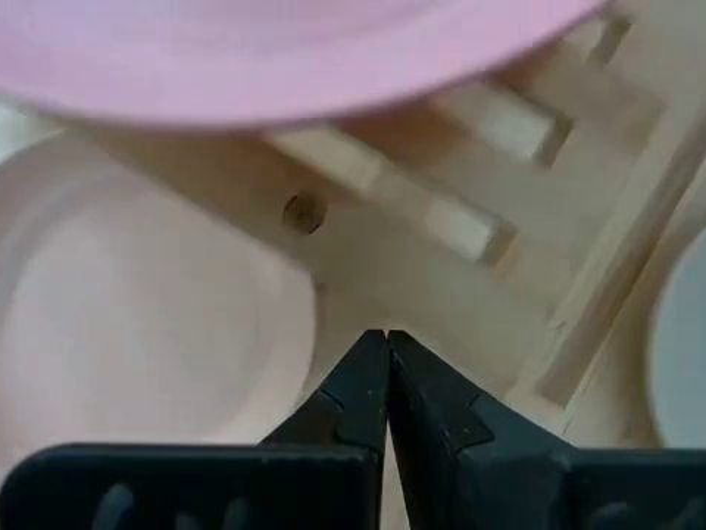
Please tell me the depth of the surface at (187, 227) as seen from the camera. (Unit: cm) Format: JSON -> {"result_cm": 26.5}
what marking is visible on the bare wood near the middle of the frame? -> a dark round knot-like spot
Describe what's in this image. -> A black gripper points at a pale wooden surface with slats or pegs, with a pink plate at the top, a paler round plate on the left and part of a whitish round item at the right edge.
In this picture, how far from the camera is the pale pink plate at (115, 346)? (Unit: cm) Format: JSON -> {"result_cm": 26.1}
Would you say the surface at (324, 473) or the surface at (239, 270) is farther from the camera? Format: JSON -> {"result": "surface at (239, 270)"}
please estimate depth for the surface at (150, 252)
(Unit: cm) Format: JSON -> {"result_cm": 26.4}
